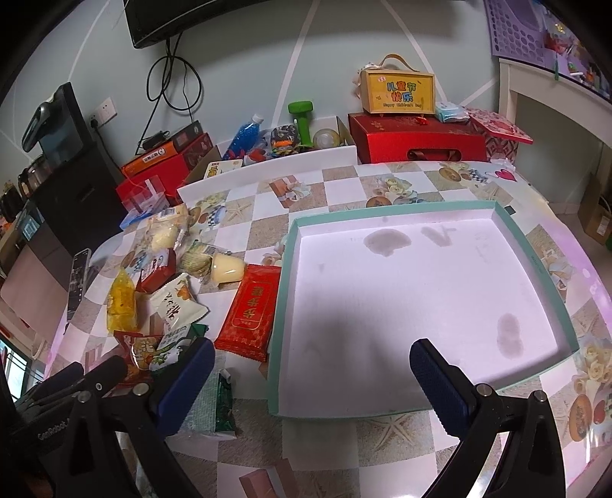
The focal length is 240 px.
Operator: Let me know the depth of the surface at (201, 306).
(A) 0.260 meters (B) 0.172 meters
Robot: (A) 0.260 meters
Operator: Looking at this photo, what's the depth of the surface at (351, 261)?
(A) 2.449 meters (B) 0.267 meters (C) 0.560 meters (D) 1.171 meters
Robot: (B) 0.267 meters
Operator: What's the distance from my viewpoint to the surface at (500, 218)?
(A) 0.366 meters (B) 0.241 meters
Robot: (B) 0.241 meters
Operator: What's the depth of the surface at (240, 76) in this frame?
(A) 1.985 meters (B) 1.003 meters (C) 0.256 meters (D) 0.507 meters
Robot: (D) 0.507 meters
Operator: Taking 0.1 meters as the threshold, is the surface at (145, 284) beyond it from the camera?
(A) Yes (B) No
Robot: (A) Yes
Operator: Give me the range from the camera to the surface at (179, 437).
(A) 0.235 meters (B) 0.114 meters (C) 0.164 meters (D) 0.080 meters
Robot: (C) 0.164 meters
Operator: Please compute the straight-line distance between the surface at (145, 284) and the surface at (179, 437).
(A) 0.224 meters (B) 0.414 meters (C) 0.121 meters (D) 0.767 meters
Robot: (A) 0.224 meters
Operator: Estimate the camera's range to the surface at (327, 284).
(A) 0.254 meters (B) 0.122 meters
Robot: (A) 0.254 meters
